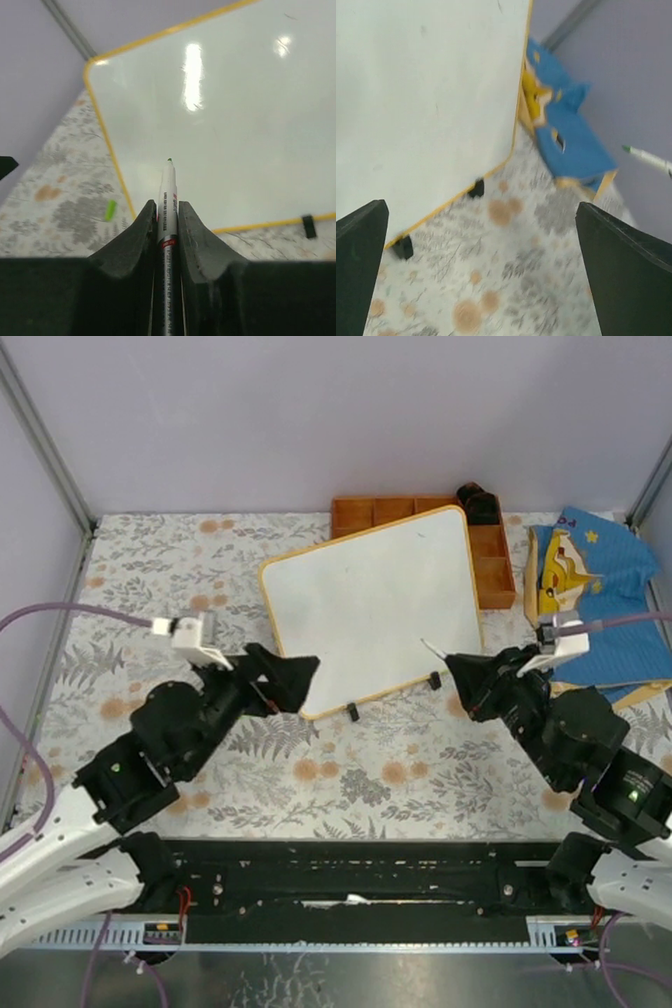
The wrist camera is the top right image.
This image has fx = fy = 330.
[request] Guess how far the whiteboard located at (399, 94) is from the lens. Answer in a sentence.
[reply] Along the camera's viewing axis, the whiteboard located at (399, 94) is 31.0 centimeters out.
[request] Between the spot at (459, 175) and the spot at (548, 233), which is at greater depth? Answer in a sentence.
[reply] Between the spot at (459, 175) and the spot at (548, 233), the greater distance from the camera belongs to the spot at (548, 233).
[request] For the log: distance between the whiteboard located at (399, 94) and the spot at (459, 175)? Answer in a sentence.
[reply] The Euclidean distance from the whiteboard located at (399, 94) to the spot at (459, 175) measures 16.7 centimeters.
